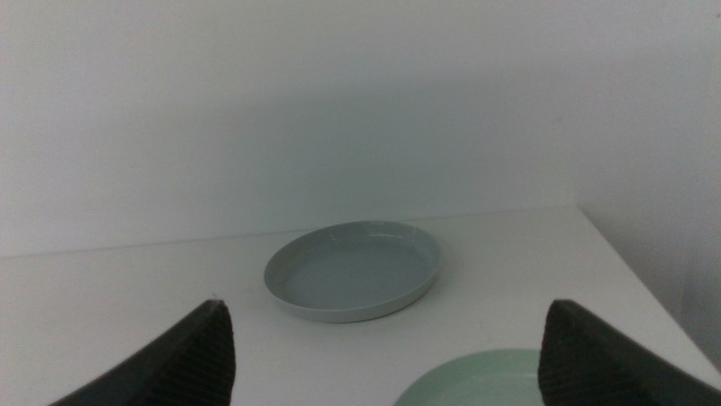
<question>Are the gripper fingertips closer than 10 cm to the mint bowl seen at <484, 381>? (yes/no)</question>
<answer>No</answer>
